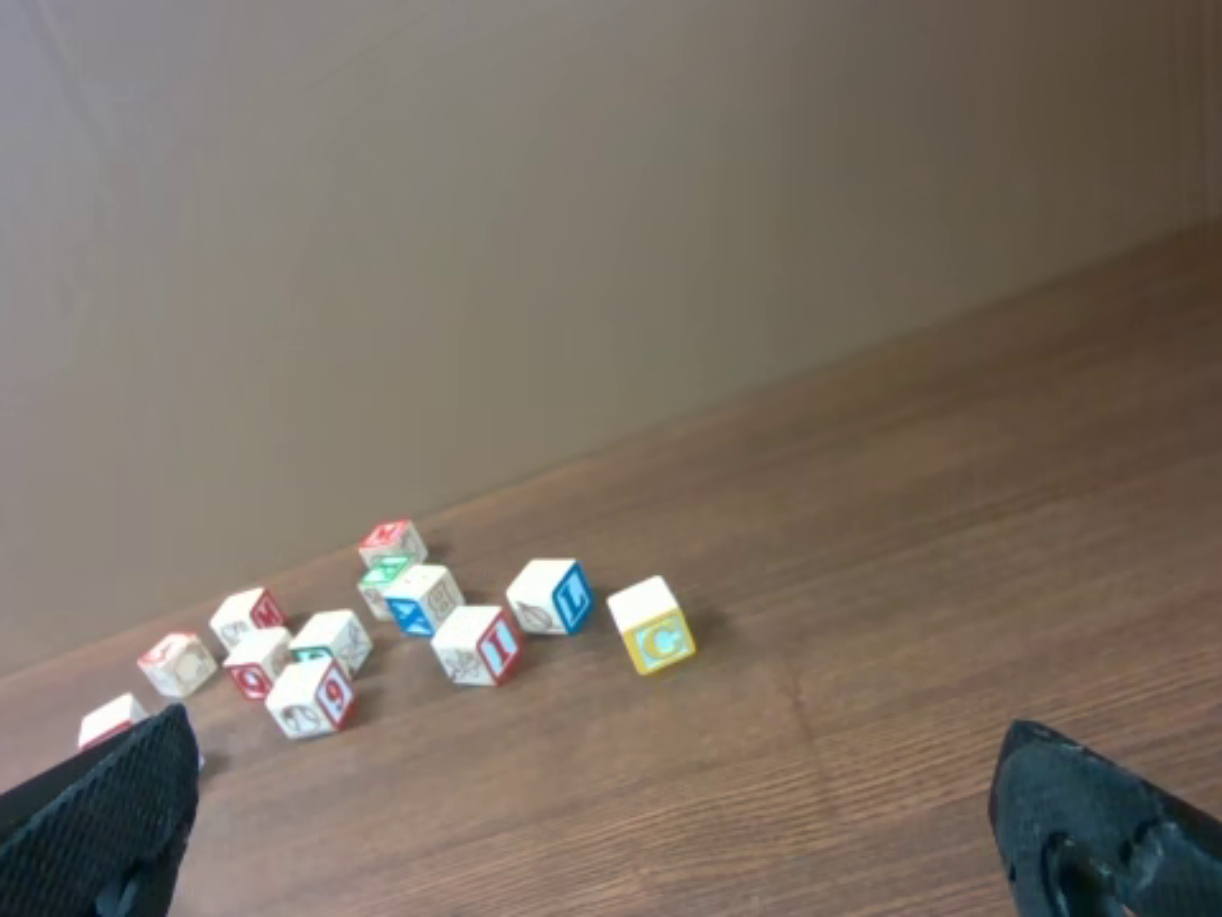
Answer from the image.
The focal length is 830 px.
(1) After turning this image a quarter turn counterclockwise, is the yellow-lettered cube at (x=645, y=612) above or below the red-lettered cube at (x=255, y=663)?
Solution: above
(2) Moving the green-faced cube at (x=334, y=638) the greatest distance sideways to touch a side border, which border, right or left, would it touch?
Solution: right
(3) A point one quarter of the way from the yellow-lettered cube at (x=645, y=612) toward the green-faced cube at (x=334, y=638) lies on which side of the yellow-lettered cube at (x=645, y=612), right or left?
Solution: left
